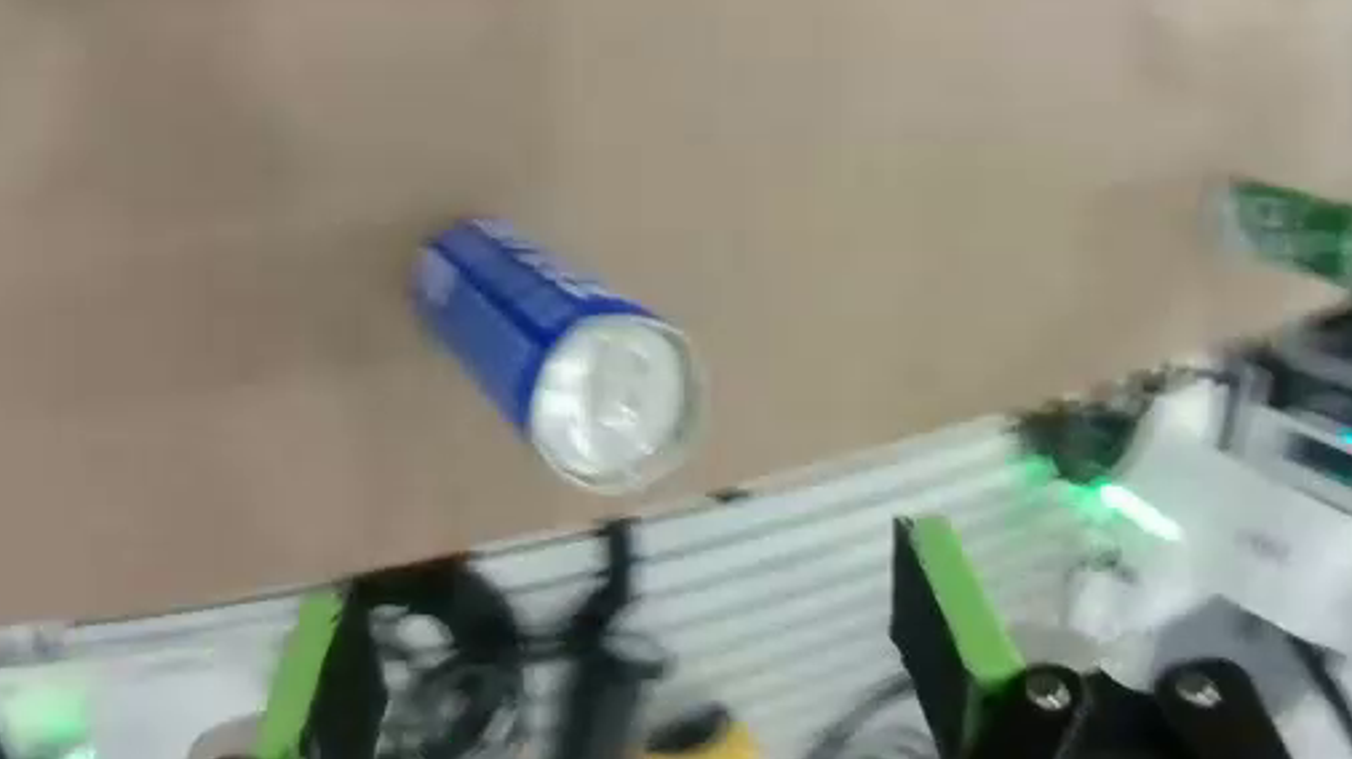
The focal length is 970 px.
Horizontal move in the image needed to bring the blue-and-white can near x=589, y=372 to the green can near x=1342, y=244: right.
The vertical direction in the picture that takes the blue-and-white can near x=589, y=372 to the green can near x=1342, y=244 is up.
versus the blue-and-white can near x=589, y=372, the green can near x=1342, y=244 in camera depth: farther
